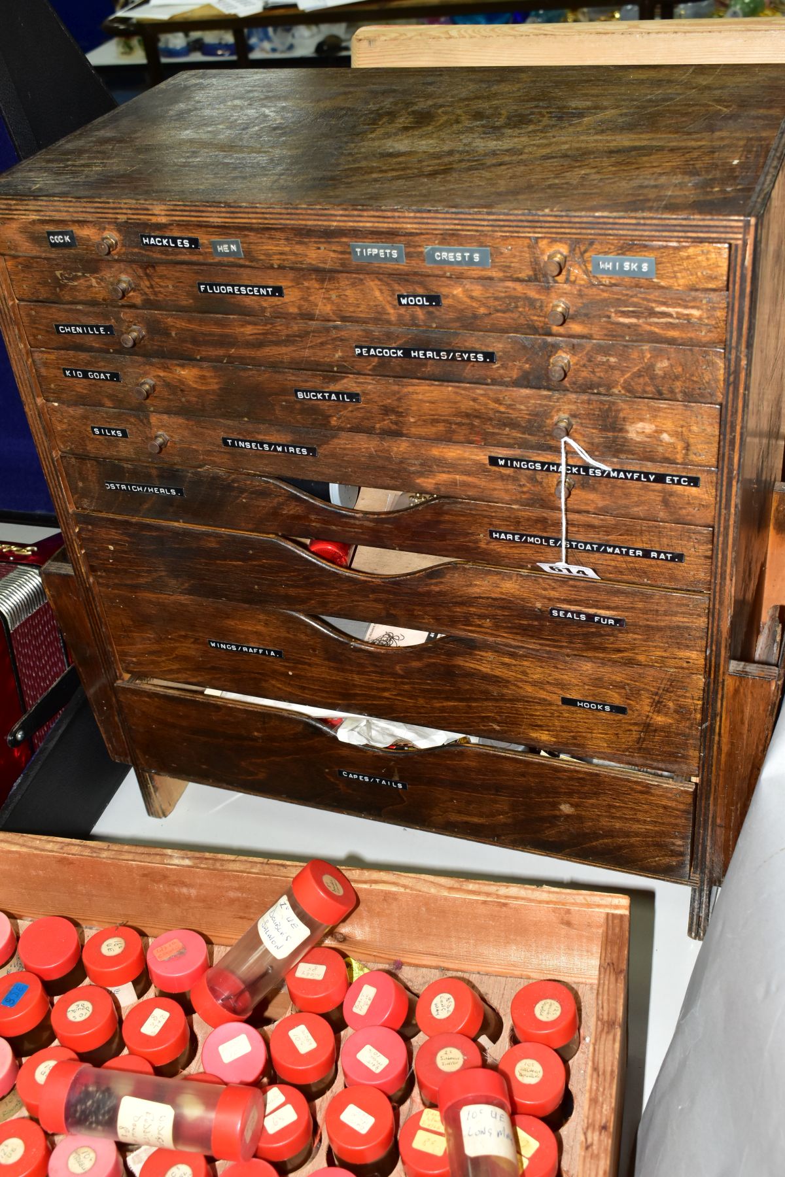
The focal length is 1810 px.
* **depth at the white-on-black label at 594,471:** 35.3 inches
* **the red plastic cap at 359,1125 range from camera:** 32.3 inches
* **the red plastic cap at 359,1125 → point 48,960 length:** 7.7 inches
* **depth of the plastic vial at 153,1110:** 32.3 inches
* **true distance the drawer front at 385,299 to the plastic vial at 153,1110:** 15.6 inches
